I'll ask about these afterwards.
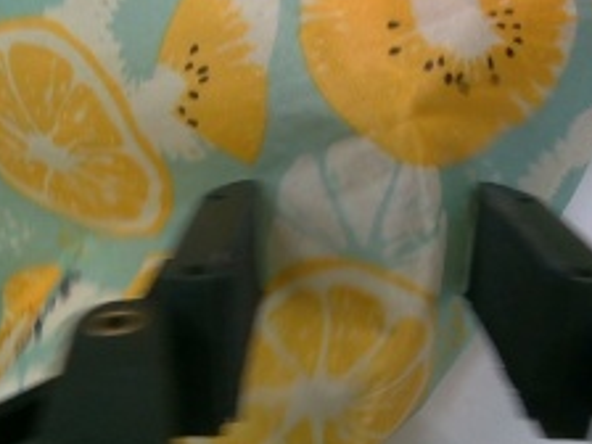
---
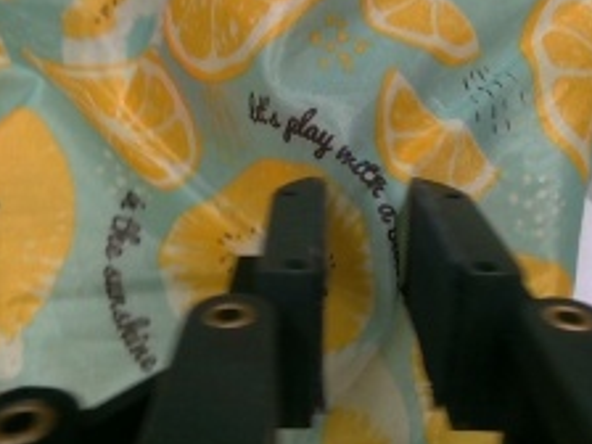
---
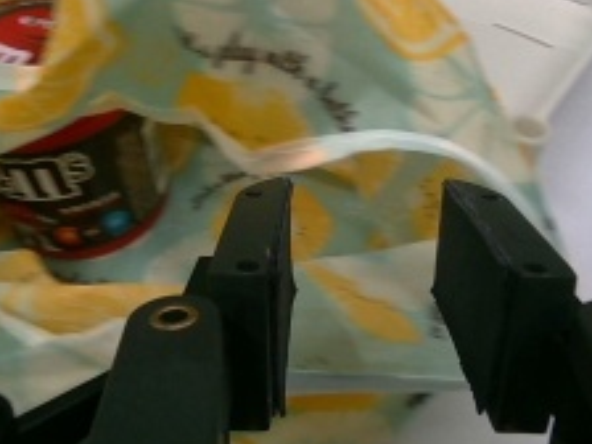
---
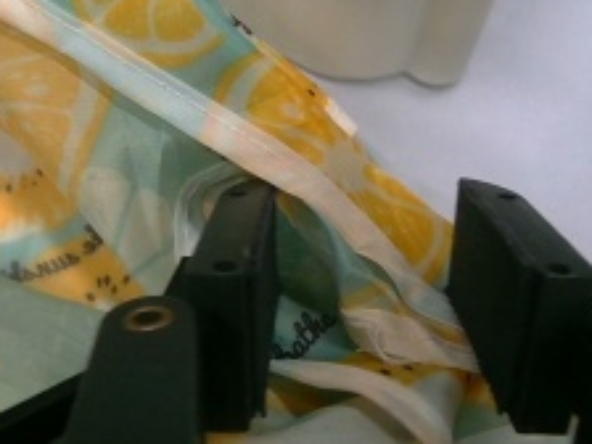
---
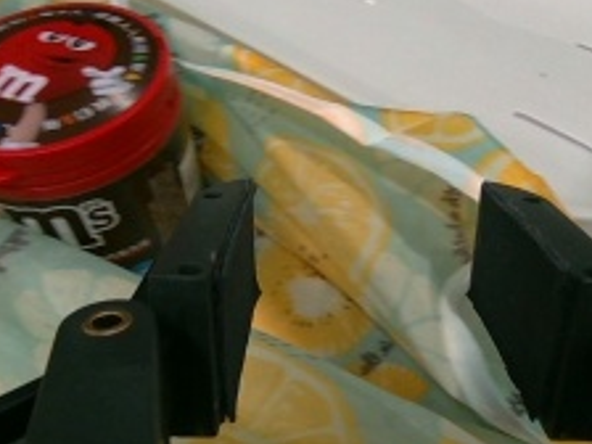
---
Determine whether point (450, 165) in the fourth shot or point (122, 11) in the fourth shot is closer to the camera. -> point (122, 11) in the fourth shot
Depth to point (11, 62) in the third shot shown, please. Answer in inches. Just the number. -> 6.8
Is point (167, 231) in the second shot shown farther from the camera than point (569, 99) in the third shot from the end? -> no
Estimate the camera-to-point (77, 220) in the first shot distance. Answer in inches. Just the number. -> 5.0
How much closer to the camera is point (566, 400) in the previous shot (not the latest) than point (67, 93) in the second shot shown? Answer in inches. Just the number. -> 2.3
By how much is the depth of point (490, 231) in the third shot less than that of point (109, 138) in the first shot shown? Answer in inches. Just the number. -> 1.6
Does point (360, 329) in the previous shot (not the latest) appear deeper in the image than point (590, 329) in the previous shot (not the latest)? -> yes
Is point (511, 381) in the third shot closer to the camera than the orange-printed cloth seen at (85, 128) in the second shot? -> yes
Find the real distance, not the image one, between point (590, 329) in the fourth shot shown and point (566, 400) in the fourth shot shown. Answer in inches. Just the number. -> 0.4
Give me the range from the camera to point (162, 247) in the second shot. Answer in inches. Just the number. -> 4.7
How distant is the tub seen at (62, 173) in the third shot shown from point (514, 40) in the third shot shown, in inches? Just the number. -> 9.6
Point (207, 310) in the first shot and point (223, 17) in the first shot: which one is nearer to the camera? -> point (207, 310) in the first shot
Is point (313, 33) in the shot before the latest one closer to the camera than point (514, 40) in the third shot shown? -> yes
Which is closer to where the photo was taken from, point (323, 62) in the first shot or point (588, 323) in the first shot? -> point (588, 323) in the first shot
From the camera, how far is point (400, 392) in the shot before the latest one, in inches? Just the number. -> 3.3
